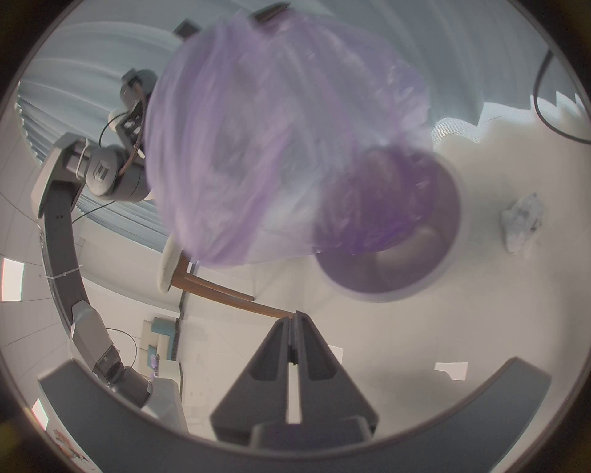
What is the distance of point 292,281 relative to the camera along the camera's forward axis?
0.645 metres

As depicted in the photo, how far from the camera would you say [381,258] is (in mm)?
357

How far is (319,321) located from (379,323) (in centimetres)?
19.3

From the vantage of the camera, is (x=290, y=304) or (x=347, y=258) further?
(x=290, y=304)

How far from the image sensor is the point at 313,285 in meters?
0.555

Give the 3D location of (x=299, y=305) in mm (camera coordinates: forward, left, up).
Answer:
(562, -17, -252)

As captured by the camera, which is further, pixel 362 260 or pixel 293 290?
pixel 293 290

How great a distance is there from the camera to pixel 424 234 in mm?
299

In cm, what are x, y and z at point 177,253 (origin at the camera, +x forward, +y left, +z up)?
(29.8, 25.5, -3.4)

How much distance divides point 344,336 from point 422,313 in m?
0.213

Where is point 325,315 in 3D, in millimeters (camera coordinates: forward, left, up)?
(463, -97, -242)

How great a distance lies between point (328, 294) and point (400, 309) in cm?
22.6

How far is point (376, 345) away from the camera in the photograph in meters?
0.315

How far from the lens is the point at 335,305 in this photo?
455 millimetres

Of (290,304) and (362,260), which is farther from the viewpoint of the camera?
(290,304)

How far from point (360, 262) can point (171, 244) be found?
41.9cm

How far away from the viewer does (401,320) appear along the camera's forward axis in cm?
30.1

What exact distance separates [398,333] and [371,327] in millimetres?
68

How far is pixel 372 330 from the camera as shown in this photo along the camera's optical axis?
341 millimetres

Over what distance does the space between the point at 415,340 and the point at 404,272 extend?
0.154 metres

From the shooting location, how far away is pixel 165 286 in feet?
0.934
